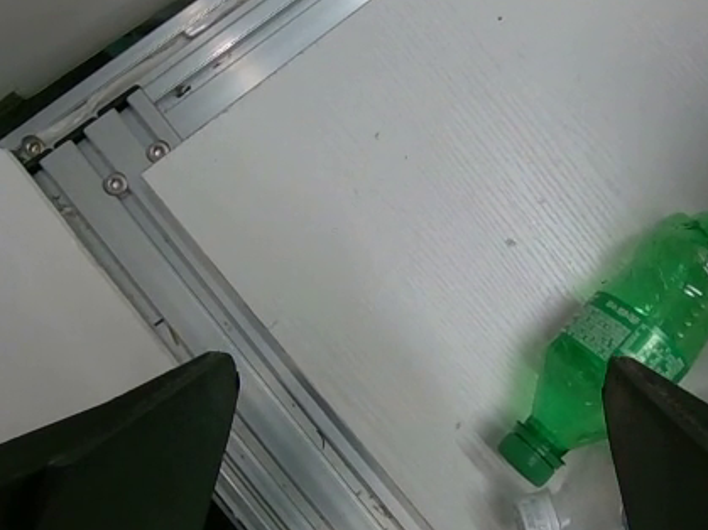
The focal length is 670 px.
To place the green bottle at (637, 328) at the aluminium rail at (303, 439), the robot would have to move it horizontally to the left in the image.
The vertical direction in the picture that takes the aluminium rail at (303, 439) to the green bottle at (637, 328) is up.
